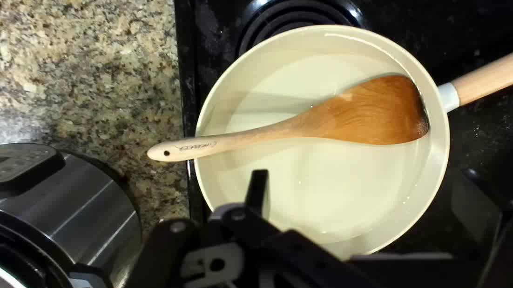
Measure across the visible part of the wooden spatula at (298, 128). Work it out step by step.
Real span ≈ 31.3 cm
Edge pixels: (150, 158), (422, 103)
Span in the image = sqrt((422 - 150)^2 + (158 - 103)^2) = 278 px
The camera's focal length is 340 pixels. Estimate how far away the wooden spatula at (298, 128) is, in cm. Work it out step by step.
Distance from the camera = focal length * real span / span in the image = 340 * 31.3 / 278 = 38.3 cm
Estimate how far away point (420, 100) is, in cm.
40.9
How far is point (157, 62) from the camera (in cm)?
45.3
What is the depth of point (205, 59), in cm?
40.4
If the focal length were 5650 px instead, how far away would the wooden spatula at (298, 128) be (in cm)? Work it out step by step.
Distance from the camera = focal length * real span / span in the image = 5650 * 31.3 / 278 = 636.1 cm
